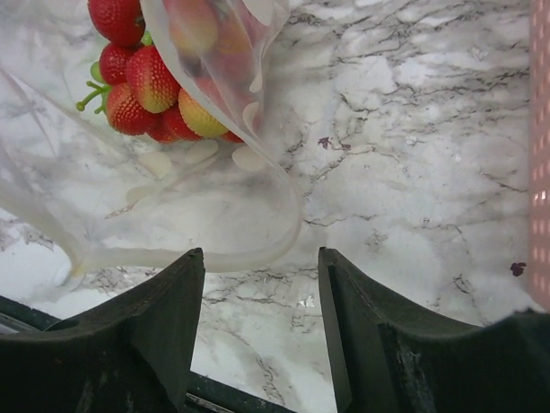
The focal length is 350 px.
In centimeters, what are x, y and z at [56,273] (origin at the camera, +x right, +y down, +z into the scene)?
(-23.8, 7.3, 38.0)

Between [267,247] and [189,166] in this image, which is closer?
[267,247]

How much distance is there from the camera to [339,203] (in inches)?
10.30

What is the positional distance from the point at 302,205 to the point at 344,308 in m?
0.175

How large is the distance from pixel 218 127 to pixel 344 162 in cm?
9.6

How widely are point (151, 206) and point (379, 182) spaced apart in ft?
0.684

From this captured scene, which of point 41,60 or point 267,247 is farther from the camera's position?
point 41,60

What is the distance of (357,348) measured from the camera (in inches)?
3.36

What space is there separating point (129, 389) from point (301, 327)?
21.0 centimetres

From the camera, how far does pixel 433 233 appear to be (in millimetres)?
236

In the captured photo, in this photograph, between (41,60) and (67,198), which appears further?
(41,60)

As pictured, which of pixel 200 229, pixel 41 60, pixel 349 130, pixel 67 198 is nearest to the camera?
pixel 349 130

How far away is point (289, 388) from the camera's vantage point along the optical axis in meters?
0.271

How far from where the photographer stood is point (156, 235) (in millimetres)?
328

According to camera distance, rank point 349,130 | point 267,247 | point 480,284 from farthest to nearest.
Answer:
1. point 267,247
2. point 349,130
3. point 480,284

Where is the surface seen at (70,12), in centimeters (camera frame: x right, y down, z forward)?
(-22.6, -21.4, 38.8)

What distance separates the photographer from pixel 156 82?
0.217m

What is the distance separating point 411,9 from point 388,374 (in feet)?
0.863

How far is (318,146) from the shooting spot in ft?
0.886

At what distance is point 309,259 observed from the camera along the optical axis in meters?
0.269

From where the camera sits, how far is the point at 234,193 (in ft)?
0.974

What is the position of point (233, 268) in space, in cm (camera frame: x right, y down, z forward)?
(-3.5, 5.2, 29.4)

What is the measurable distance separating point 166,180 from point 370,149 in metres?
0.184
